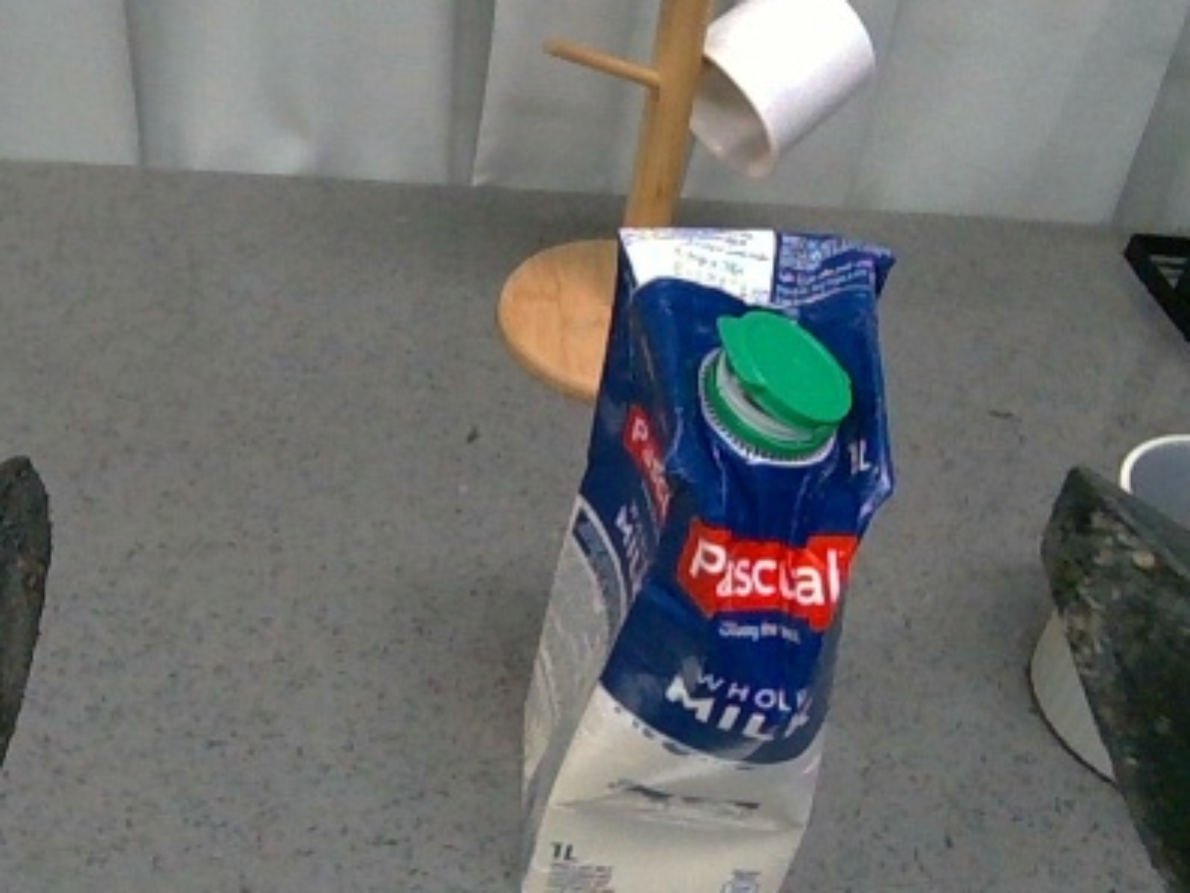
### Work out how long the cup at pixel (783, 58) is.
~8.9 centimeters

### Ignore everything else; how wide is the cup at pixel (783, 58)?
~6.2 centimeters

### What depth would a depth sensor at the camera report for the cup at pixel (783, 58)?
~51.0 centimeters

